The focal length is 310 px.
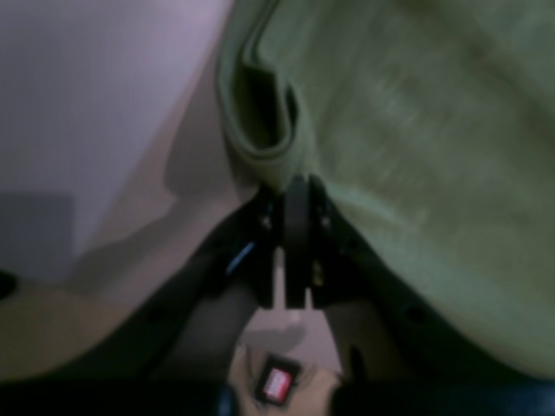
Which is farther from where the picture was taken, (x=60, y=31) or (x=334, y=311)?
(x=60, y=31)

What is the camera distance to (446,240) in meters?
0.156

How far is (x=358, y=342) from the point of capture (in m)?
0.075

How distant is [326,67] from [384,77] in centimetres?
2.8

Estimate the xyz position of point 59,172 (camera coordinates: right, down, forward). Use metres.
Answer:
(-0.088, -0.014, 0.130)

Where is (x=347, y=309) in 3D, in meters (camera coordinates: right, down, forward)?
(0.018, 0.026, 0.080)

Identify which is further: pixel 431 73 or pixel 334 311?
pixel 431 73

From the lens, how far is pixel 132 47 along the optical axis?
0.126 meters

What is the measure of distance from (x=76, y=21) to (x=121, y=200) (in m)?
0.070

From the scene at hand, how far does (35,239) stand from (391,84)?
0.168 meters

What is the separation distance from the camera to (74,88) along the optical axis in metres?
0.126

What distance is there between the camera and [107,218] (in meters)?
0.134

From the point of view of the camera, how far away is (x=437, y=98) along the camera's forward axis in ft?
0.483

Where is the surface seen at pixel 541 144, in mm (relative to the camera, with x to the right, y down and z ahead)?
(136, -33, 156)

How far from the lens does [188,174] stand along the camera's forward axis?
137 mm

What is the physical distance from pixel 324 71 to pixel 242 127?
45 millimetres

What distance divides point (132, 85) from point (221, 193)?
0.183ft

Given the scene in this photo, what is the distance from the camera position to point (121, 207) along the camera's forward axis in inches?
5.30

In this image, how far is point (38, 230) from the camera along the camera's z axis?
132 millimetres

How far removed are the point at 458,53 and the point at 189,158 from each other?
0.133m
